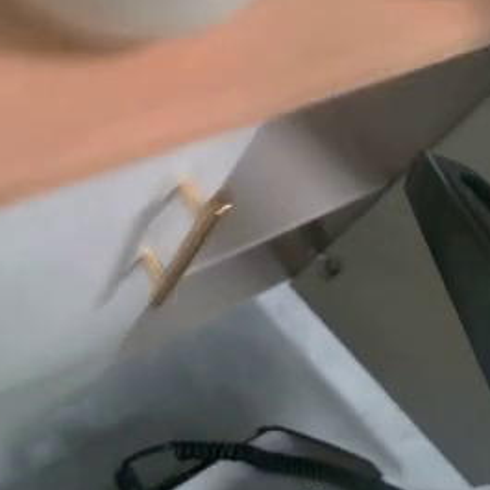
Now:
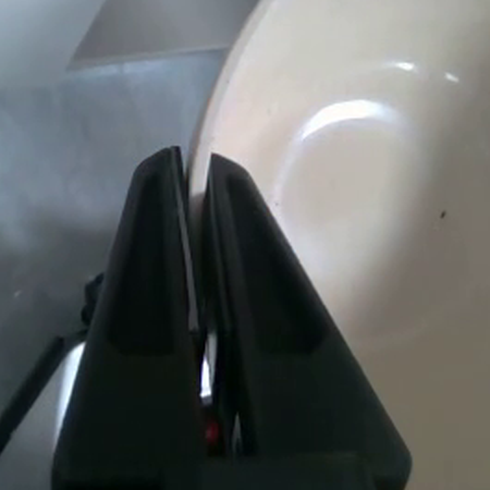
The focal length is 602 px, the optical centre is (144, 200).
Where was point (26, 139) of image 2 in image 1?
[59, 406]
